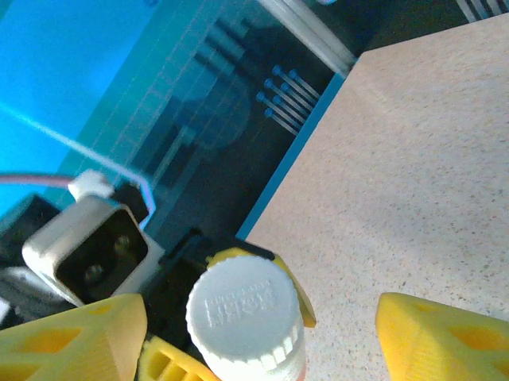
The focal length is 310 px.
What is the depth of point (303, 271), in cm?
51.0
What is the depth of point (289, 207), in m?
0.637
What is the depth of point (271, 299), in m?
0.111
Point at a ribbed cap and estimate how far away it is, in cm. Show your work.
Pixel: (245, 305)
Endpoints: (185, 317), (302, 317)
Size in pixels = 302 - 185 = 117 px
Actual size ≈ 4.1 cm
Distance = focal length × actual size / size in pixels = 310 × 4.1 / 117 = 10.9 cm
